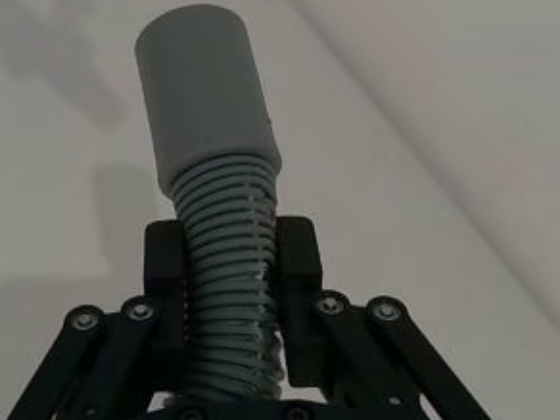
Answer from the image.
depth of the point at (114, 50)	393 mm
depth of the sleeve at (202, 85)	167 mm
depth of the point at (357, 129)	435 mm
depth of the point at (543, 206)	409 mm
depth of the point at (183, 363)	149 mm
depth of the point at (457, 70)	414 mm
